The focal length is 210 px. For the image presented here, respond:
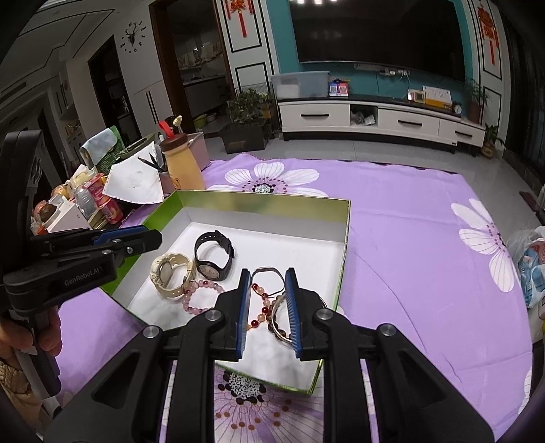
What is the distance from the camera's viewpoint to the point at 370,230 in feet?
0.944

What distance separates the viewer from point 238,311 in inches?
3.35

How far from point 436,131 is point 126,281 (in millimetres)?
2111

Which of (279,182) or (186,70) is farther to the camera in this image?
(186,70)

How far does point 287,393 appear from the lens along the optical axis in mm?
148

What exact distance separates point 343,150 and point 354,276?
149.2 centimetres

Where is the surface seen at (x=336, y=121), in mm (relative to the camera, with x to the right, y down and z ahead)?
(553, -832, 1543)

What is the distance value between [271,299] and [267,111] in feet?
6.201

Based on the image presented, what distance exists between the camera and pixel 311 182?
0.410m

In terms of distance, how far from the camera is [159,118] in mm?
2283

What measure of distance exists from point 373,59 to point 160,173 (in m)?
1.913

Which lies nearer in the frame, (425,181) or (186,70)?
(425,181)

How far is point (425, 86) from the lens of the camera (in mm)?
1221

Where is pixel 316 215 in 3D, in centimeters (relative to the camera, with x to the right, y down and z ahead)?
(6.0, -0.8, 26.1)

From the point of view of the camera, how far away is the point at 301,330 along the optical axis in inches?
2.89

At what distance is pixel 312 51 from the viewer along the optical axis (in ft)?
4.504

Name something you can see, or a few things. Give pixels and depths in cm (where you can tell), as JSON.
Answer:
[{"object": "red bead bracelet", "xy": [261, 307]}, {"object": "green box", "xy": [269, 206], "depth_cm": 27.9}]

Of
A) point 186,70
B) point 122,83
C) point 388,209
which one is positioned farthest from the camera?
point 186,70
